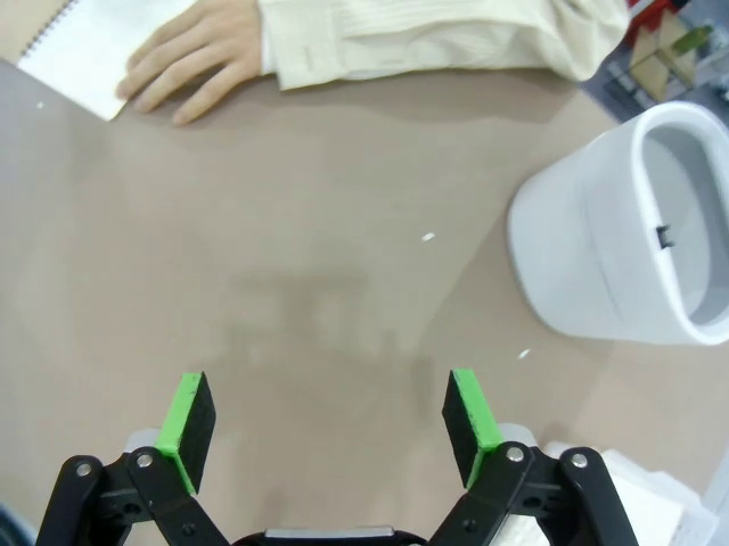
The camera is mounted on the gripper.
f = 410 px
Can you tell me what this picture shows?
A black gripper with green-edged fingertips is open over a beige tabletop, with a white container on the right and a person's hand resting near a spiral notebook at the top left.

Can you tell how far the spot at pixel (589, 319) is from the camera?
9 in

The point near (615, 239) and the spot at pixel (182, 88): distance?
12 in

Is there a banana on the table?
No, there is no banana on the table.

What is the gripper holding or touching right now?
The gripper is open and isn't holding anything.

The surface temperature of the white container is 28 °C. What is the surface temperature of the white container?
28 °C

Depth check: is the spot at pixel (180, 332) in front of the point near (615, 239) from the camera's point of view? Return a boolean.
false

